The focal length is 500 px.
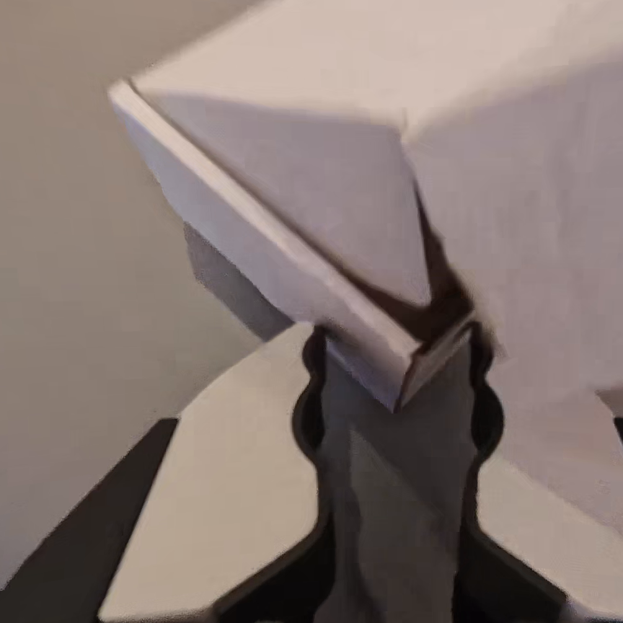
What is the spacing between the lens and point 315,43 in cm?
11.5

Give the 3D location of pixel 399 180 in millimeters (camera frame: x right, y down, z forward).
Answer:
(15, -20, 81)

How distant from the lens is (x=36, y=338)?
17.8cm

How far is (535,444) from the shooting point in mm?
78

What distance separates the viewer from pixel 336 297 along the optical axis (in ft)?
0.385

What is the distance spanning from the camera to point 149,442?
0.091m

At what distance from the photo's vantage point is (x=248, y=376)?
0.107m

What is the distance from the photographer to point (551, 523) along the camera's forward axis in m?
0.064

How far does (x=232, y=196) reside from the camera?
5.16 inches

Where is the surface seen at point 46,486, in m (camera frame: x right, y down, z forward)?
(-0.074, 0.053, 0.157)

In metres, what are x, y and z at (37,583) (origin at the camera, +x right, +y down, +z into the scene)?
(-0.034, 0.036, 0.069)

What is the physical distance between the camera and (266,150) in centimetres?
11.6

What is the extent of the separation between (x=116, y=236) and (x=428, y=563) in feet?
0.495
